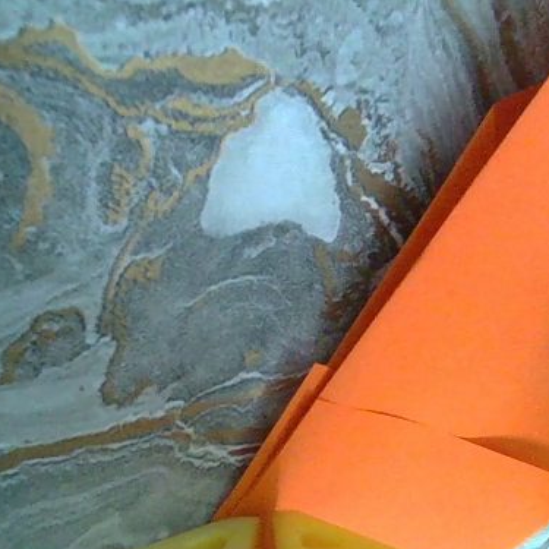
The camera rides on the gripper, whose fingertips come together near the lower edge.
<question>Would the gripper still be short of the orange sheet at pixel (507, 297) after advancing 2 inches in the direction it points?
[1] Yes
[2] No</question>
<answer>2</answer>
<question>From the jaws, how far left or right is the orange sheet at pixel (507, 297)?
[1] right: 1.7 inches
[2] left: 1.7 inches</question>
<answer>1</answer>
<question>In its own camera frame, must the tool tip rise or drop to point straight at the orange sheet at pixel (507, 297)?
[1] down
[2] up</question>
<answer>2</answer>
